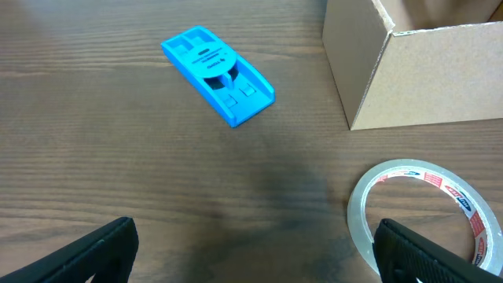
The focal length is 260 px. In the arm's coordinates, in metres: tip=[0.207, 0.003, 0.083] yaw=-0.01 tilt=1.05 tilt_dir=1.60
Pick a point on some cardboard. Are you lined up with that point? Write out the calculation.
Cardboard: pixel (414, 49)
Where the gripper would land if lowered vertically: (261, 268)
Error right in the picture ≈ 0.099 m
Error up in the picture ≈ 0.109 m
Picture right, in the arm's axes = (cos(yaw), sin(yaw)) = (cos(-0.01), sin(-0.01)) = (1.000, -0.010)
Picture up, in the arm's axes = (-sin(yaw), cos(yaw)) = (0.010, 1.000)
Move = error right × picture right + error up × picture up = 0.099 × (1.000, -0.010) + 0.109 × (0.010, 1.000) = (0.100, 0.108) m
New position = tip + move = (0.207, 0.003) + (0.100, 0.108) = (0.307, 0.111) m
Length of the move = √(0.100² + 0.108²) = 0.147 m
Lined up (within 0.02 m)? 0.147 ≥ 0.02, so no
